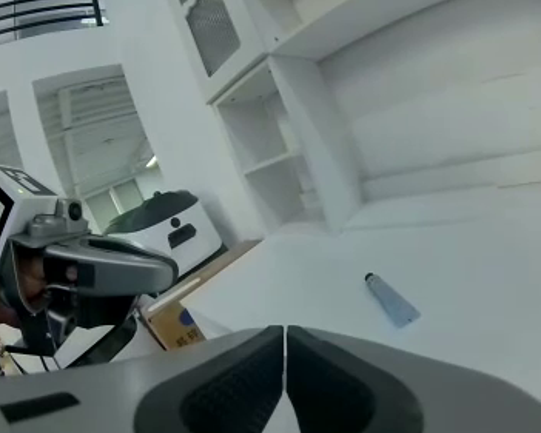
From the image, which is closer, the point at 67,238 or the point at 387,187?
the point at 67,238

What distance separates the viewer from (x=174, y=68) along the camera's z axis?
119.3 centimetres

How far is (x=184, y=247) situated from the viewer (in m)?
1.177

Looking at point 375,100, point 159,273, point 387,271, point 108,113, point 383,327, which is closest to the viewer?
point 159,273

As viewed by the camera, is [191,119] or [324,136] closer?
[324,136]

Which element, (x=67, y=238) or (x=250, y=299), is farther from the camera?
(x=250, y=299)

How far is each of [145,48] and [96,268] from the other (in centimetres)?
184.7

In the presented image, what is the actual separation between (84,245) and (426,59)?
0.778 meters

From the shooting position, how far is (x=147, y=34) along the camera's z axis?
4.101 feet

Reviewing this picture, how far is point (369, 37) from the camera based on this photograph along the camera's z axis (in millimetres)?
531

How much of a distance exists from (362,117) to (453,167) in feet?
1.008

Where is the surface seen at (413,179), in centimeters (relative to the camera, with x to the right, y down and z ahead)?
(42.6, -10.9, 61.8)

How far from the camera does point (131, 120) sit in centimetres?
333.2

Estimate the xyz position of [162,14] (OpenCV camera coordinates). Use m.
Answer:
(-0.665, -1.202, 1.066)

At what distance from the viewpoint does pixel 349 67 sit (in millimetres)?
611

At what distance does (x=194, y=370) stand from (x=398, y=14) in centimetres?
75.4

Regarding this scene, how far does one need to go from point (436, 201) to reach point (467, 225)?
0.170 meters

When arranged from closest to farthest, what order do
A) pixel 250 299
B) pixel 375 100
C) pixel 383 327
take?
pixel 383 327 < pixel 250 299 < pixel 375 100

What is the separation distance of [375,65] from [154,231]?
1137 mm

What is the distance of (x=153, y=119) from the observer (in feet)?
5.317

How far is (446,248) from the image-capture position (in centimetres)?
36.2

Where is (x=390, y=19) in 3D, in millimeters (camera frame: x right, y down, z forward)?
(307, -515, 448)

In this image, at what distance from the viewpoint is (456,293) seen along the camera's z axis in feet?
0.873
